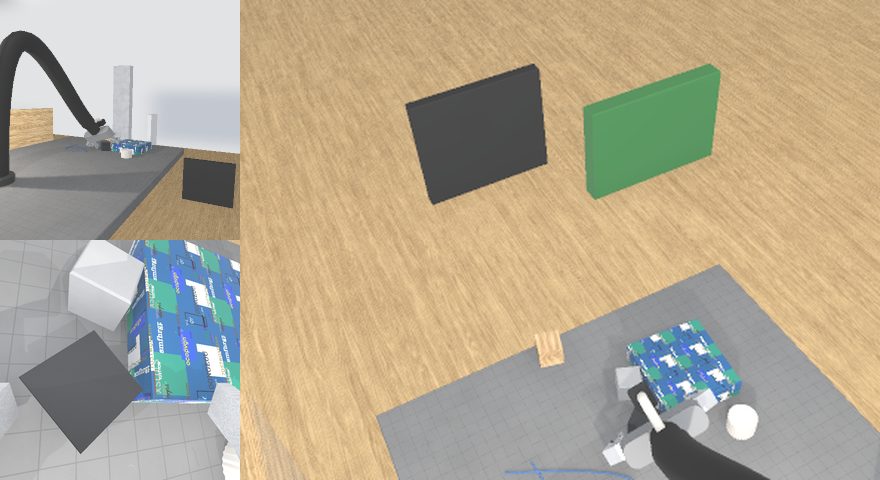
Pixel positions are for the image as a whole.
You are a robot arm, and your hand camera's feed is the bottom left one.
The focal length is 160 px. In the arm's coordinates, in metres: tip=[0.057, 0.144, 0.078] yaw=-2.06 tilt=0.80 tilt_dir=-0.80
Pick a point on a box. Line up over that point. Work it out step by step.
Box: at (183, 322)
Where the gripper would land if lowered straight down: (103, 401)
Error right in the image ≈ 0.046 m
Error up in the image ≈ 0.052 m
Image right, in the arm's axes = (cos(yaw), sin(yaw)) = (cos(-2.06), sin(-2.06)) = (-0.470, -0.883)
Image up, in the arm's axes = (-sin(yaw), cos(yaw)) = (0.883, -0.470)
Move = error right × image right + error up × image up = 0.046 × (-0.470, -0.883) + 0.052 × (0.883, -0.470) = (0.024, -0.065) m
Target = tip + move = (0.057, 0.144) + (0.024, -0.065) = (0.081, 0.079) m
Distance to move = √(0.024² + (-0.065)²) = 0.069 m
Lined up already (within 0.02 m)? 0.069 ≥ 0.02, so no
